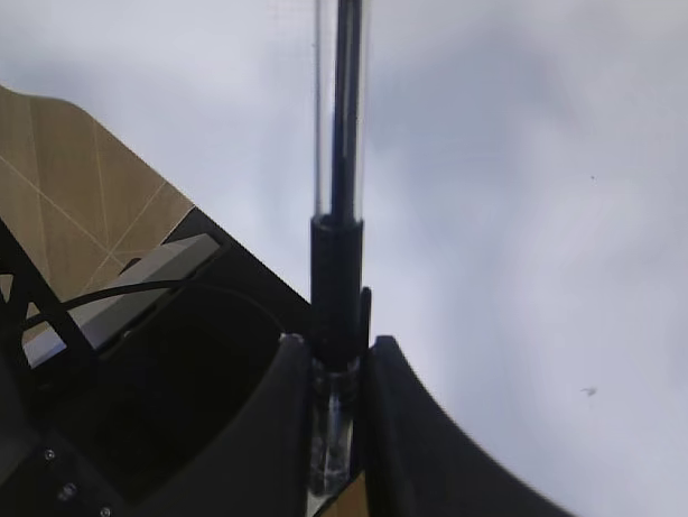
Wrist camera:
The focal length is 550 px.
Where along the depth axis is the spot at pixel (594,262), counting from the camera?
32.8 cm.
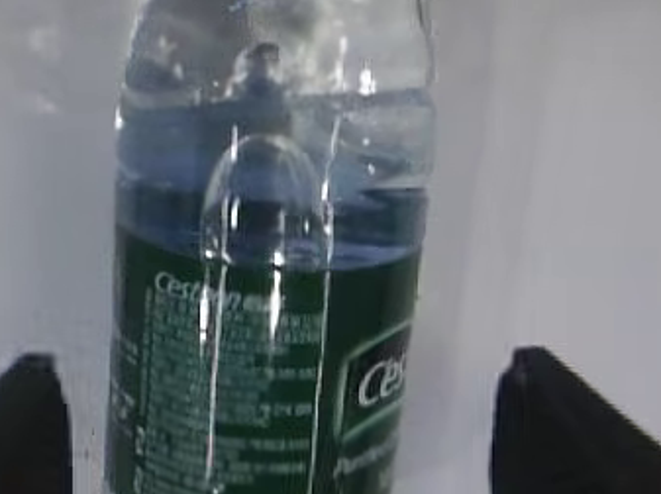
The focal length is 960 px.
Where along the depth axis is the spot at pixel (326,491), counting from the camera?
18.1 cm.
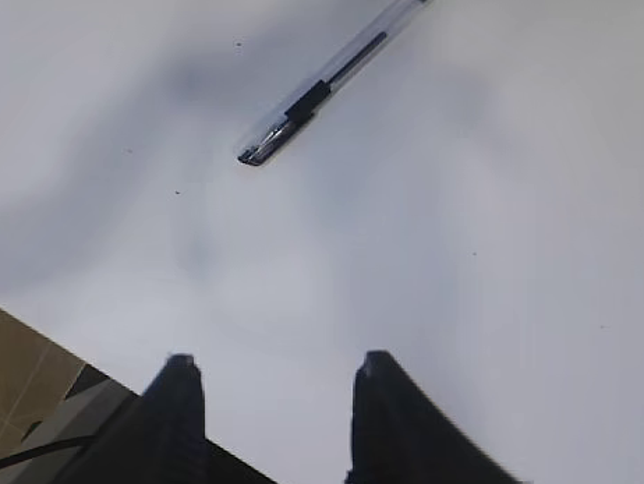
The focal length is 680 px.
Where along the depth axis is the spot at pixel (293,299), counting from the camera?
40.4 cm.
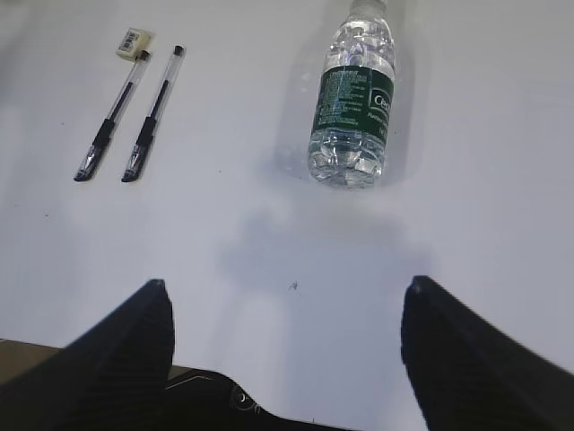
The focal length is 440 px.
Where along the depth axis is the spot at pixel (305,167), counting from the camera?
38.9 cm.
